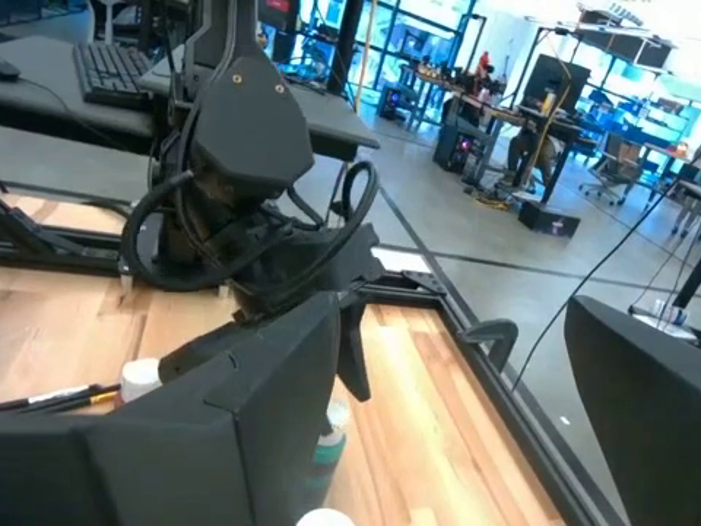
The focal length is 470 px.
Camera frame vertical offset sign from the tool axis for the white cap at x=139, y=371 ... down
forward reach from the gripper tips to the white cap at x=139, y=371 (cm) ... 17.4
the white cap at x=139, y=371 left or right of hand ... left
